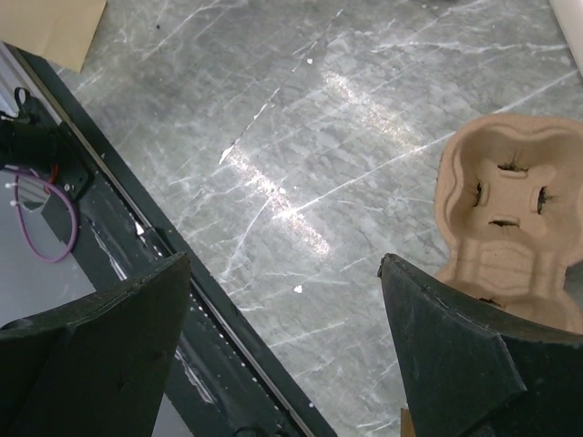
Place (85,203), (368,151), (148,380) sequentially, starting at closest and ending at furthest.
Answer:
1. (148,380)
2. (368,151)
3. (85,203)

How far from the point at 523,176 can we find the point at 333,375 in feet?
0.830

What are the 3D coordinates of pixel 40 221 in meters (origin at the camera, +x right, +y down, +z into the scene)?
(-0.397, 0.008, 0.546)

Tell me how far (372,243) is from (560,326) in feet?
0.528

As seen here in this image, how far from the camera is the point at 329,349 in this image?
0.365 metres

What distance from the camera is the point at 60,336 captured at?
69 mm

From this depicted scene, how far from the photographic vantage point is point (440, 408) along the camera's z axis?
8.7 centimetres

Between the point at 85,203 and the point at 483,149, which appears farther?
the point at 85,203

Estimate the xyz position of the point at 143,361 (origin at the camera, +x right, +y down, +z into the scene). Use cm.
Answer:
(-4.5, 4.2, 10.4)

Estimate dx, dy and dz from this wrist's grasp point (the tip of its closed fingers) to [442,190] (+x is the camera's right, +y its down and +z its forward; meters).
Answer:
(0.112, -0.037, 0.115)

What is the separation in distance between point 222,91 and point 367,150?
19.3cm

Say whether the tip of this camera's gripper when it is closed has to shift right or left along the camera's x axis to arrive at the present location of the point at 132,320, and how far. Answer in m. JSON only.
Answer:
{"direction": "left", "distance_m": 0.040}

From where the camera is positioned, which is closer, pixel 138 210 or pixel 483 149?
pixel 483 149

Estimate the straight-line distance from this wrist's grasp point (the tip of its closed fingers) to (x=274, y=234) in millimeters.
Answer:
245

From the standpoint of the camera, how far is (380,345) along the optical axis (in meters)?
0.345

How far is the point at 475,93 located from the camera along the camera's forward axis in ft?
1.051

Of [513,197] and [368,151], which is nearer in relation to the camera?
[513,197]

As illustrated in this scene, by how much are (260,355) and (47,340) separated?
0.358 metres

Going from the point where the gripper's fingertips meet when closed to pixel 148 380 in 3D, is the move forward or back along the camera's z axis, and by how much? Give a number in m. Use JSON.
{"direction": "back", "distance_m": 0.043}

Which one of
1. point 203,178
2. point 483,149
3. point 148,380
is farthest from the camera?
point 203,178

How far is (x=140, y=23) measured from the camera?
0.484 metres

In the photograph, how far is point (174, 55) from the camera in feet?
1.504

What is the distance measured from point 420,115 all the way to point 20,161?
518 mm

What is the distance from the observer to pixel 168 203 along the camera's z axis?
454mm

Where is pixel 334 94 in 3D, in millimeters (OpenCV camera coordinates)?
(38, -127, 372)

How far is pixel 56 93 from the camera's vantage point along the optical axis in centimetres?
55.1

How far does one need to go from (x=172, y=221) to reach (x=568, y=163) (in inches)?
15.97
